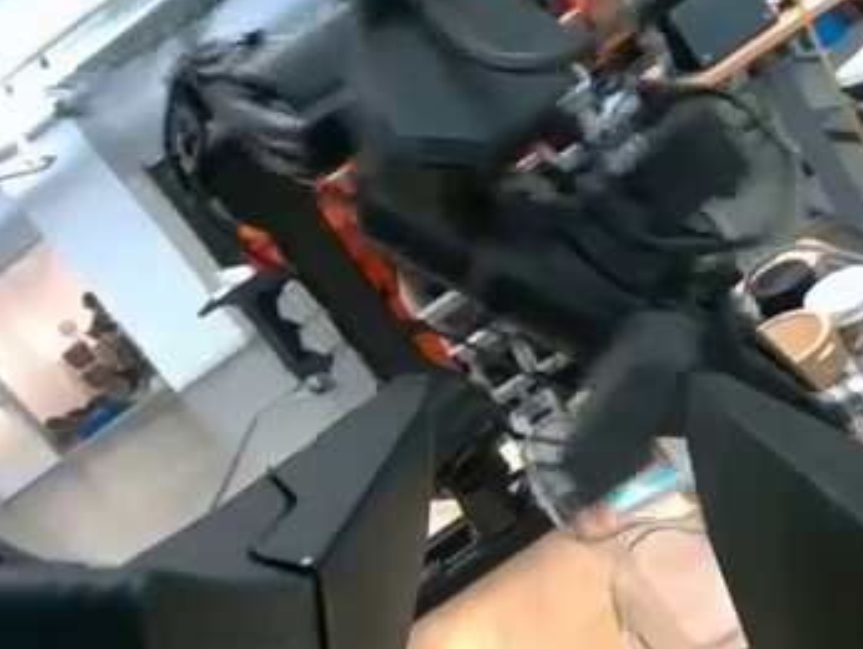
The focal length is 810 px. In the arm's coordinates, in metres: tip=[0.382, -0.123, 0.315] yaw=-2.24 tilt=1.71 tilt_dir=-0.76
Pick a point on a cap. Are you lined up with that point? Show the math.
Cap: pixel (844, 298)
Spot straight below the gripper: below the picture
Gap right in the picture ≈ 0.135 m
Gap up in the picture ≈ 0.360 m
Picture right, in the arm's axes = (cos(yaw), sin(yaw)) = (cos(-2.24), sin(-2.24)) = (-0.620, -0.784)
Picture up, in the arm's axes = (-sin(yaw), cos(yaw)) = (0.784, -0.620)
Move = gap right * picture right + gap up * picture up = 0.135 * (-0.620, -0.784) + 0.360 * (0.784, -0.620) = (0.199, -0.329) m
Goal = tip + move = (0.382, -0.123) + (0.199, -0.329) = (0.581, -0.452) m
Length of the move = sqrt(0.199^2 + (-0.329)^2) = 0.385 m
Lined up (within 0.02 m)? 0.385 >= 0.02, so no
